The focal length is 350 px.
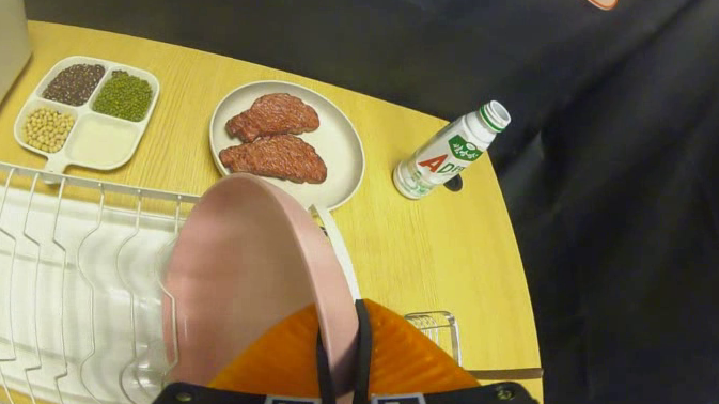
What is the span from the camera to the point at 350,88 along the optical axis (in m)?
0.596

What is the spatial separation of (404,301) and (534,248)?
0.586 metres

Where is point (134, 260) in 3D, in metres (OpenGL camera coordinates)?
(-0.206, -0.068, -0.272)

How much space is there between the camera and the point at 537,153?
83.9 cm

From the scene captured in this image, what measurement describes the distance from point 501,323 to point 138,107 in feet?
1.944

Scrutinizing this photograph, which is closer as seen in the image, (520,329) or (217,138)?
(217,138)

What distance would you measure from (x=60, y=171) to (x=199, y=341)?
0.231 metres

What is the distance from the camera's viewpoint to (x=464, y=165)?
1.388 feet

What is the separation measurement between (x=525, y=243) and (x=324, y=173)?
67.4cm

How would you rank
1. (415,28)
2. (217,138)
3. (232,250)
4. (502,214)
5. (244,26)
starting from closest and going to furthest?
(232,250), (217,138), (244,26), (415,28), (502,214)

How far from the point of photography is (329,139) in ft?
1.529

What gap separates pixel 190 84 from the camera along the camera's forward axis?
1.315 ft

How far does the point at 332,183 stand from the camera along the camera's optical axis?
1.407 ft

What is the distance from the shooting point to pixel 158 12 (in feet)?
1.256

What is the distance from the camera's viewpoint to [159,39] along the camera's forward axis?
42.8 centimetres

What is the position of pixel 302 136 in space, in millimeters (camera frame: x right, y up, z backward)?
(-75, 99, -450)

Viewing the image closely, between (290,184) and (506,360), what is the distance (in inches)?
16.48

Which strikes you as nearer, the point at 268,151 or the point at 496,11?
the point at 268,151

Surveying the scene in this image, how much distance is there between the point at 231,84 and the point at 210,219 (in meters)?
0.306

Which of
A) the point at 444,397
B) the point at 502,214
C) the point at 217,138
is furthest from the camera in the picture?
the point at 502,214

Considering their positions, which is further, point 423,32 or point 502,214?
point 502,214

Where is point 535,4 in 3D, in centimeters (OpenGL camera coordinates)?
(30.5, 36.8, -44.4)

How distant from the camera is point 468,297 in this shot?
462 millimetres
